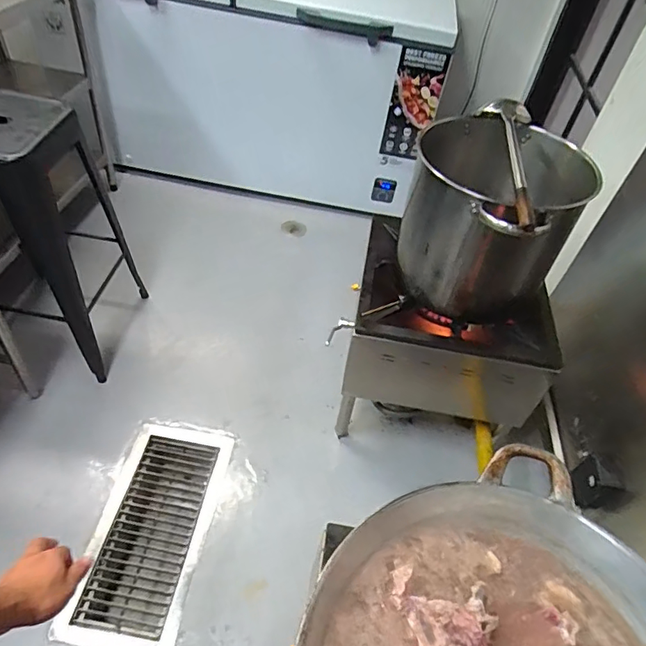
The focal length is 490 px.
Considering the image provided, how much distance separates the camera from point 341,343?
1.71m

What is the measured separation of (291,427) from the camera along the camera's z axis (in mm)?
1573

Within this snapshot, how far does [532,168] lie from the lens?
3.849ft

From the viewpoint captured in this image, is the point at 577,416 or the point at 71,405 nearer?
the point at 577,416

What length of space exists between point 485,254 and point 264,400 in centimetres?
88.7

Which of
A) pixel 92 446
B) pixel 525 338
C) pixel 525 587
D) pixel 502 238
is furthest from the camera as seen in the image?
pixel 92 446

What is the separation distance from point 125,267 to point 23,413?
0.59 meters

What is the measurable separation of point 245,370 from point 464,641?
1190 mm

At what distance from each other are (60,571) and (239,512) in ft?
2.74

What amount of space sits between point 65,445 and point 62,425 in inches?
3.53

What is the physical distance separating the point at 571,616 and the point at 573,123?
2205 mm

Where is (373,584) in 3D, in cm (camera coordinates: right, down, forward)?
(7.0, 36.7, 68.6)

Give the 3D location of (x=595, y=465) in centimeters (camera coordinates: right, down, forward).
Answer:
(64.1, 33.6, 116.0)

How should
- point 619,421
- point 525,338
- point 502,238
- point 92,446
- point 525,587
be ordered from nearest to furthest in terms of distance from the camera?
point 525,587
point 502,238
point 525,338
point 619,421
point 92,446

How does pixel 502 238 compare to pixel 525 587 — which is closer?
pixel 525 587

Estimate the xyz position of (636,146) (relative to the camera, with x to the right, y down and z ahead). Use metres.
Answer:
(0.872, -0.491, 1.388)

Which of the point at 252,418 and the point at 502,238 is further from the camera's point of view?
the point at 252,418

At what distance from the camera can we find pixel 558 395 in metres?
1.52

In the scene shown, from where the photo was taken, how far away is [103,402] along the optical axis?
164.8cm

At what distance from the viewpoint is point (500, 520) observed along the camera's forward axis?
2.499 ft

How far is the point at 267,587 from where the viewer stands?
1.25m

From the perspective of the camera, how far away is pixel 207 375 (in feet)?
5.56

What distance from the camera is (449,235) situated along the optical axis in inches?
44.30
